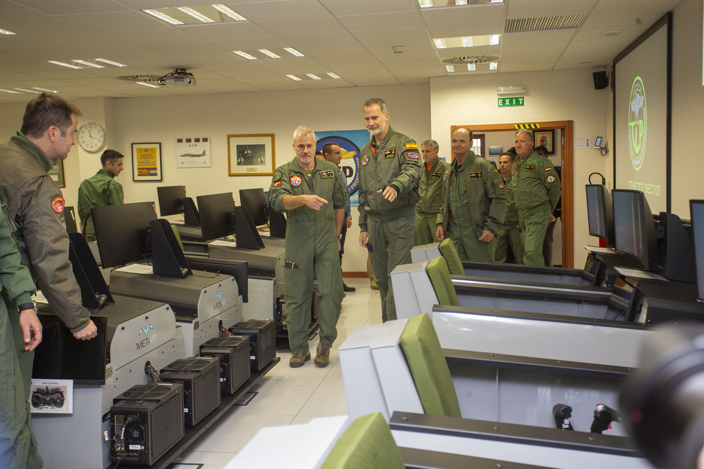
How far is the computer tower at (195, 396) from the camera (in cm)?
257.8
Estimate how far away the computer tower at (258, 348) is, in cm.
332.6
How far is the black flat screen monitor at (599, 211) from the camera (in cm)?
333.0
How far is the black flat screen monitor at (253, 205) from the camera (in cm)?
530.5
